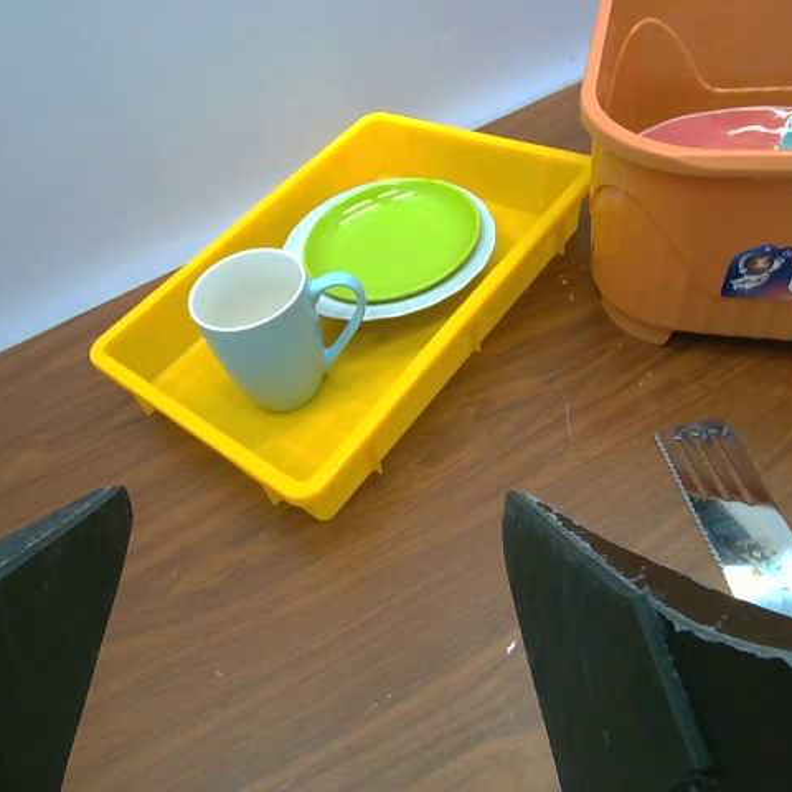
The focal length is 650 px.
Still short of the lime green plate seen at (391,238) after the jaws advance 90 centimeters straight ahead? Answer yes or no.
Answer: No
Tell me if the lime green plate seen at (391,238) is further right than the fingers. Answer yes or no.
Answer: Yes
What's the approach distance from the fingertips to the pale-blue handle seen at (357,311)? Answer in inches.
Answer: 10.7 inches
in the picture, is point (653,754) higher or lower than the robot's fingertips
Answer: Lower
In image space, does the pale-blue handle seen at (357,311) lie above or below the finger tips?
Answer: Above
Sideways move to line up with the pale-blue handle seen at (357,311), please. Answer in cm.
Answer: Right 1.6 centimeters
